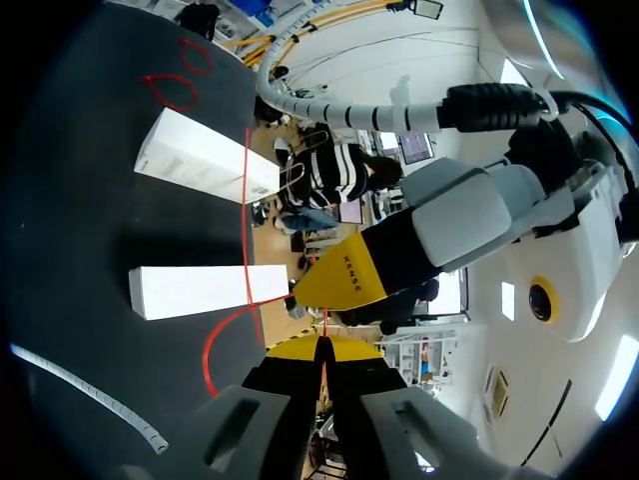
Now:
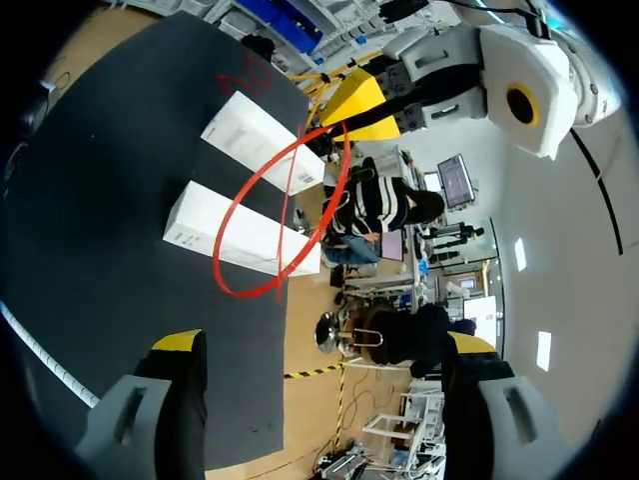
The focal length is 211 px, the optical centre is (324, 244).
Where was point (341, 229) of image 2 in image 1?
[298, 202]
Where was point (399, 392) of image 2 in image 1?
[372, 341]
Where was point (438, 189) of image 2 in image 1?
[395, 146]
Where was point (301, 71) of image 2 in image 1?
[248, 34]
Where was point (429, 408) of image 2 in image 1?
[403, 354]
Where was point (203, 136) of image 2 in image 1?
[136, 169]
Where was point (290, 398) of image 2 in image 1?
hidden
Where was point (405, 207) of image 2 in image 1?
[364, 176]
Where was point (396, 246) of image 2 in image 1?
[355, 208]
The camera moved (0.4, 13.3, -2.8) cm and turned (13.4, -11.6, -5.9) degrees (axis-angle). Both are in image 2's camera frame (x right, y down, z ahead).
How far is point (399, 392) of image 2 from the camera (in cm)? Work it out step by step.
In image 1: (372, 341)
Lens distortion: too large to triangulate
Estimated depth ≈ 307.6 cm
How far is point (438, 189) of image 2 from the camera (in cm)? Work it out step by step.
In image 1: (395, 146)
Lens distortion: too large to triangulate
Estimated depth ≈ 221.5 cm
